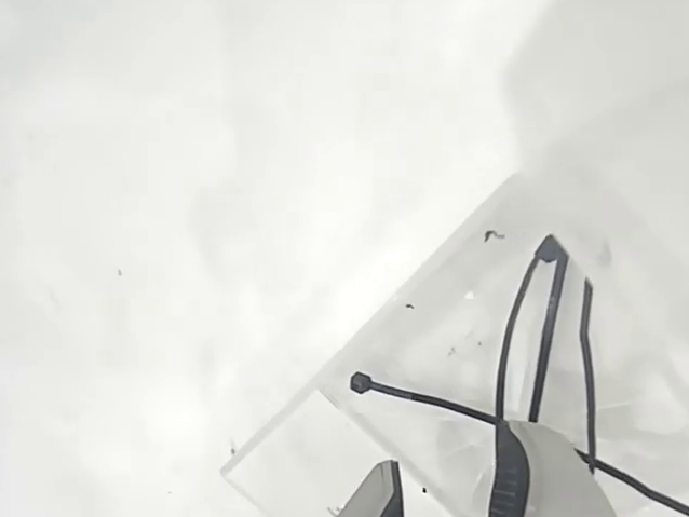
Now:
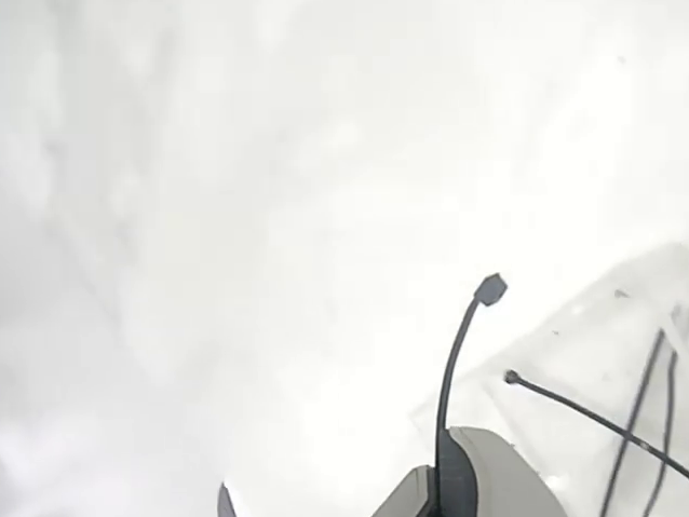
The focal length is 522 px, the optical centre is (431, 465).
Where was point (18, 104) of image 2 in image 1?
out of view
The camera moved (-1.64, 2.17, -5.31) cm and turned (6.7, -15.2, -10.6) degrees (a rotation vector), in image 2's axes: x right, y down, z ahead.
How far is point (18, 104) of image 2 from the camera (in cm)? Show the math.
Same point in image 1: out of view, so can't triangulate
Depth ≈ 32.5 cm
